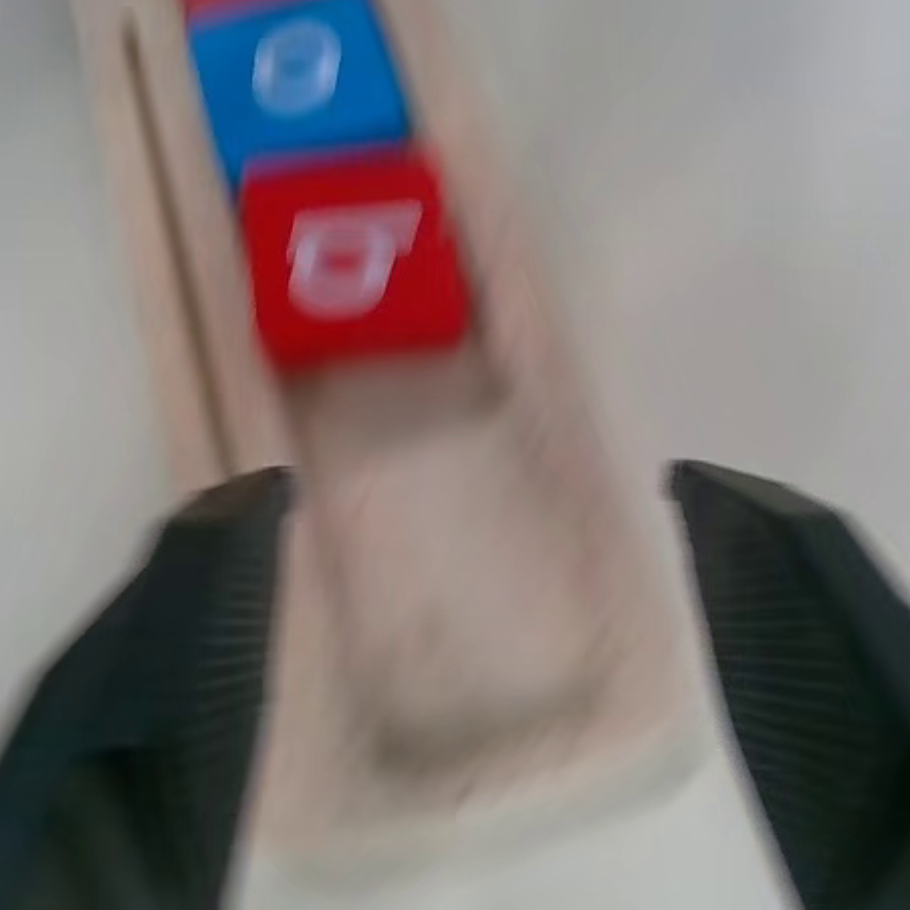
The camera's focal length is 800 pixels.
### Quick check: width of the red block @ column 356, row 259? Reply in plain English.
In reality, the red block @ column 356, row 259 is 1.2 in wide.

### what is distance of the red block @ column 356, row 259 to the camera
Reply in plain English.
The red block @ column 356, row 259 lies at roughly 4.6 in from the camera.

